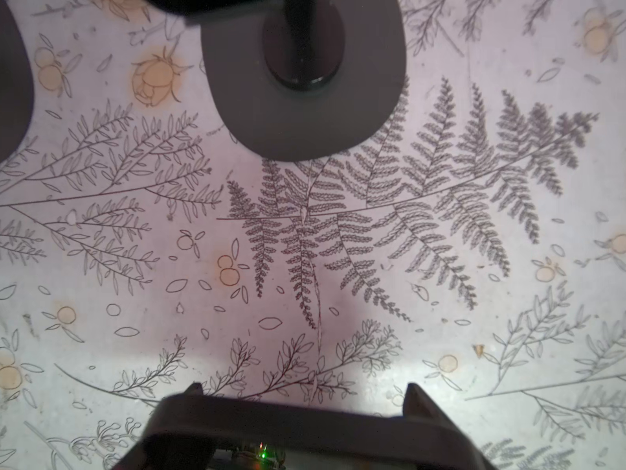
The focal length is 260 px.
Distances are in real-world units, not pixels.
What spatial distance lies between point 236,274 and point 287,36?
9.3 cm

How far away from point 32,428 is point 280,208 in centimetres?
15.8

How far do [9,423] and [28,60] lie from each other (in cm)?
15.8

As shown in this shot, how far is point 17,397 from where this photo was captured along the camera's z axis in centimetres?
12.1

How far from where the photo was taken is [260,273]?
0.118 m

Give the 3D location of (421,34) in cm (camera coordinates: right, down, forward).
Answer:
(4.4, -7.7, 11.3)

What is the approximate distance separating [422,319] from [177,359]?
0.375 ft

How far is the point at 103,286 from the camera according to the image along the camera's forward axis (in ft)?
0.387

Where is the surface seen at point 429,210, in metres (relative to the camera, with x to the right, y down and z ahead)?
(0.050, -0.010, 0.117)

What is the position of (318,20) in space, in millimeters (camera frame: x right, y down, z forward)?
(2, -78, 106)

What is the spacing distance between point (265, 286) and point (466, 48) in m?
0.126

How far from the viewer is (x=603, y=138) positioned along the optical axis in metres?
0.116

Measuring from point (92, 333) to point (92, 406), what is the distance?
35 millimetres

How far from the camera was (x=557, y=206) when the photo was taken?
0.386 feet

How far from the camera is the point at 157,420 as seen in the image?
0.185ft

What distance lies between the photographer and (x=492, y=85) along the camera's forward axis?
0.376 ft

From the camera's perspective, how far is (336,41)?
4.21 inches

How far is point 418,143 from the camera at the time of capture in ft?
0.379
